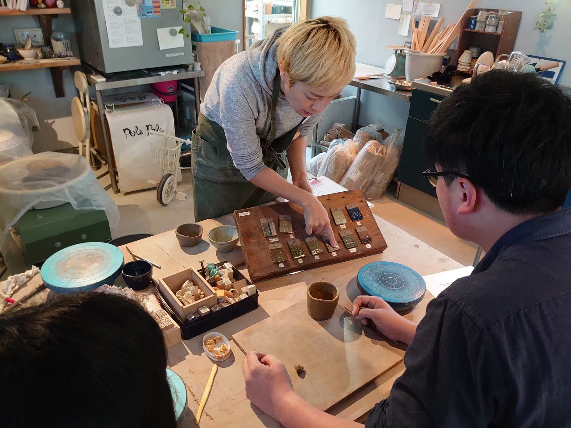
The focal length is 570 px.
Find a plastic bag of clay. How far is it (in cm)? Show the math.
Location: (386, 166)
Edges: (371, 199), (399, 132)
Apparent size = √((399 - 371)² + (199 - 132)²) = 73 px
True size ≈ 44.0 cm
Distance from the camera = focal length · true size / apparent size = 570 · 44.0 / 73 = 343.6 cm
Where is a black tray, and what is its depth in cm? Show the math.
Location: (212, 316)
Edges: (175, 321), (258, 297)
Apparent size = √((258 - 175)² + (321 - 297)²) = 86 px
True size ≈ 21.3 cm
Distance from the camera = focal length · true size / apparent size = 570 · 21.3 / 86 = 141.2 cm
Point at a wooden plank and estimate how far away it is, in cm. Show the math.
Location: (321, 352)
Edges: (236, 334), (389, 369)
Apparent size = √((389 - 236)² + (369 - 334)²) = 157 px
True size ≈ 36.9 cm
Distance from the camera = focal length · true size / apparent size = 570 · 36.9 / 157 = 134.0 cm
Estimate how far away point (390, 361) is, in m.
1.333
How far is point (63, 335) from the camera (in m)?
0.907
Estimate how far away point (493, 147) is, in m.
1.080
